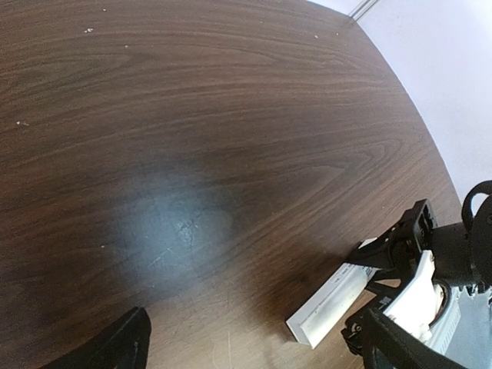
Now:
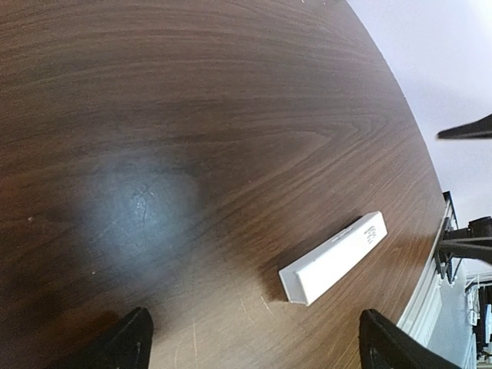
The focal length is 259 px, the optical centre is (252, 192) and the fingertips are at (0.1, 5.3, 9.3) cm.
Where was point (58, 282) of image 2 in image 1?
[125, 292]
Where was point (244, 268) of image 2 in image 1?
[268, 282]
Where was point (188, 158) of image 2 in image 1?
[223, 198]
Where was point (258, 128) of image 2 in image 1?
[279, 168]
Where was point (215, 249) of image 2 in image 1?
[246, 267]
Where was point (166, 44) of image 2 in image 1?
[198, 101]
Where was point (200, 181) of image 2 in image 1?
[233, 215]
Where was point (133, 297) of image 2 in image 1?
[183, 304]
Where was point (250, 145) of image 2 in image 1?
[272, 183]
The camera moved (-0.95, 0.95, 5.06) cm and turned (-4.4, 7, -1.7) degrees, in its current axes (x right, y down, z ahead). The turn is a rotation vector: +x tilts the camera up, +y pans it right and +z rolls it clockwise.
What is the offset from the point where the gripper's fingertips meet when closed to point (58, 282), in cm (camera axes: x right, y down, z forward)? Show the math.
In image 1: (125, 292)
Lens distortion: too large to triangulate
Depth by eye ~ 10.9 cm
Right of the camera ~ -10.7 cm
Down from the camera ~ 4.9 cm
From the fingertips = (right, down, depth) - fingertips = (-10.7, 4.9, 10.9) - (0.1, 5.3, 9.3) = (-10.8, -0.4, 1.6) cm
Between the fingers? no
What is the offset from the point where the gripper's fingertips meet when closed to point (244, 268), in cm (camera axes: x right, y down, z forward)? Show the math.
In image 1: (268, 282)
Lens distortion: too large to triangulate
Depth by eye ~ 18.1 cm
Right of the camera ~ -0.6 cm
Down from the camera ~ 5.5 cm
From the fingertips = (right, down, depth) - fingertips = (-0.6, 5.5, 18.1) - (0.1, 5.3, 9.3) = (-0.7, 0.2, 8.8) cm
Between the fingers? no
